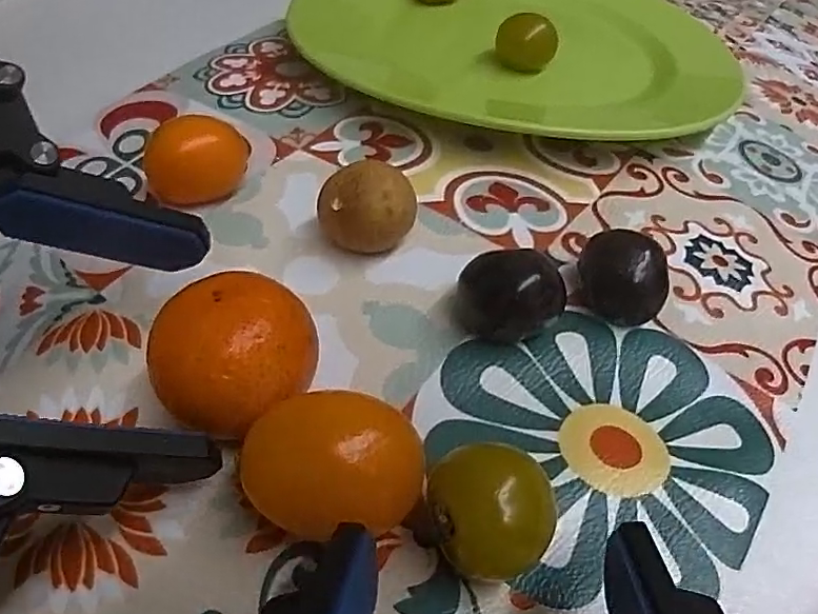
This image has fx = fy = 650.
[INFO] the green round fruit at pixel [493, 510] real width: 1 in.
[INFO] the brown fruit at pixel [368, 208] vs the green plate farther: The green plate.
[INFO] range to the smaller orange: 5 in.
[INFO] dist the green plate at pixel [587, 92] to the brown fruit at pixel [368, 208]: 6 in.
